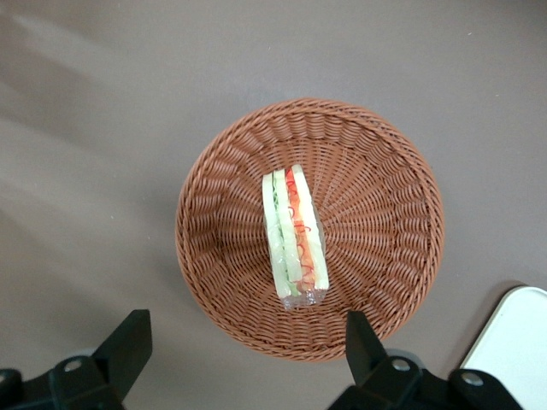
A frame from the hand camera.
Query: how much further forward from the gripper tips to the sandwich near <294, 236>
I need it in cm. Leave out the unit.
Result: 16.1
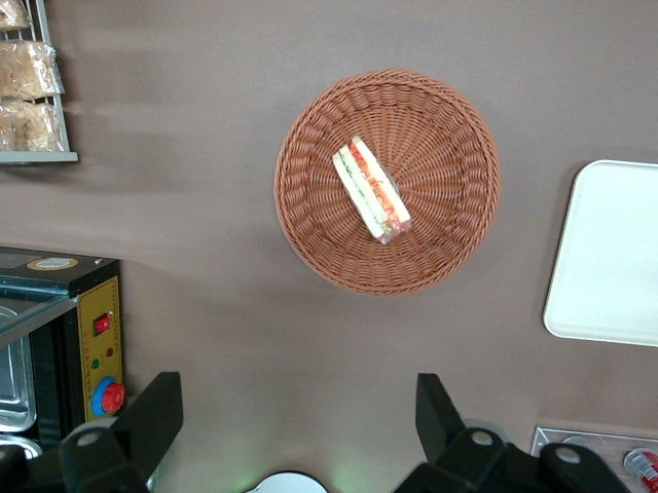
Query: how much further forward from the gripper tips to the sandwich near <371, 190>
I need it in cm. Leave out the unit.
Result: 33.9
